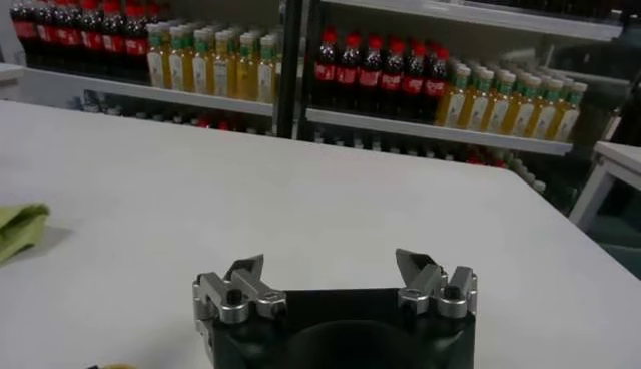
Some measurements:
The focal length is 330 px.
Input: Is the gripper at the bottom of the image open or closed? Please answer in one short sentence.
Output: The gripper is open.
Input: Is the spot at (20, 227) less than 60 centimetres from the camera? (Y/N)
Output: Y
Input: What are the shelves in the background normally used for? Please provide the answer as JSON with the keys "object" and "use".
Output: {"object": "shelves", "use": "storing and displaying items"}
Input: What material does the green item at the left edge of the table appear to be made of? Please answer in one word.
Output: Fabric
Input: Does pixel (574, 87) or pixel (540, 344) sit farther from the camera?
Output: Pixel (574, 87)
